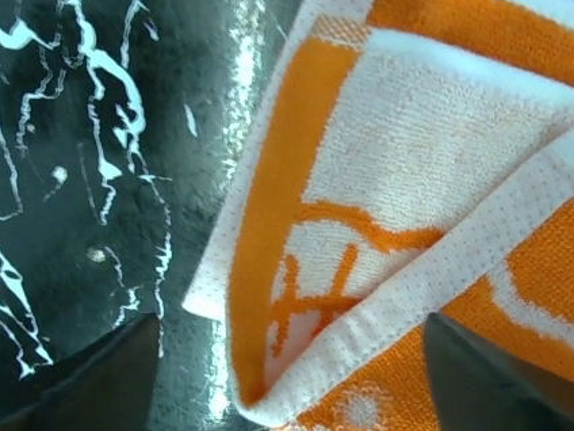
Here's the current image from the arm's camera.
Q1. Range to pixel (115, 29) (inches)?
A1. Pixel (115, 29) sits about 6.4 in away.

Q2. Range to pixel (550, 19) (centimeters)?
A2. Close to 12.7 cm.

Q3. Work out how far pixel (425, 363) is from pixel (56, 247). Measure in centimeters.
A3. Just about 15.2 cm.

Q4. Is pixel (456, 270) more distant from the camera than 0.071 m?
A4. yes

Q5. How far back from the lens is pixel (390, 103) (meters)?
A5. That's 0.134 m.

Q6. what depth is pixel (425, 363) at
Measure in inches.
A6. 5.8 in or so.

